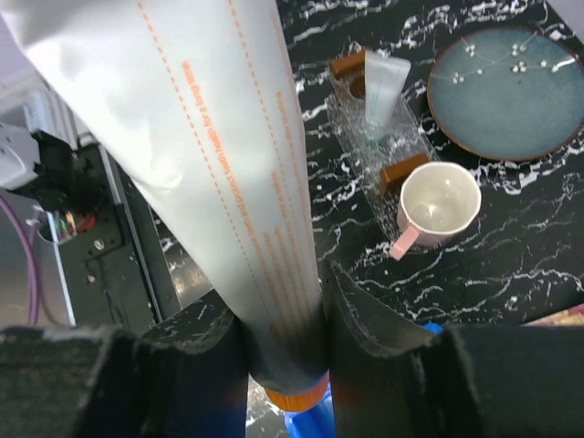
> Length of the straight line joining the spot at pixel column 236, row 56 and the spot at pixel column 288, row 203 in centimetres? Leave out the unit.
3.2
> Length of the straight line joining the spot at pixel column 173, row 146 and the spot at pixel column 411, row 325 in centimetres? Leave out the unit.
6.4
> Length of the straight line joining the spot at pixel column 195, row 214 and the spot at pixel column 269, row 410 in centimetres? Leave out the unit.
46.8
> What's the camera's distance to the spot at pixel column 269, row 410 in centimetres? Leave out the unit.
46.8
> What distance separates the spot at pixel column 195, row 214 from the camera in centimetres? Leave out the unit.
7.2
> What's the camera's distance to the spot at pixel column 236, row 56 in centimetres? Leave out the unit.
6.0
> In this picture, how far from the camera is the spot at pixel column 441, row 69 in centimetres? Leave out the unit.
52.6
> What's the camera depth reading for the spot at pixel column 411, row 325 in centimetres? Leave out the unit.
8.3
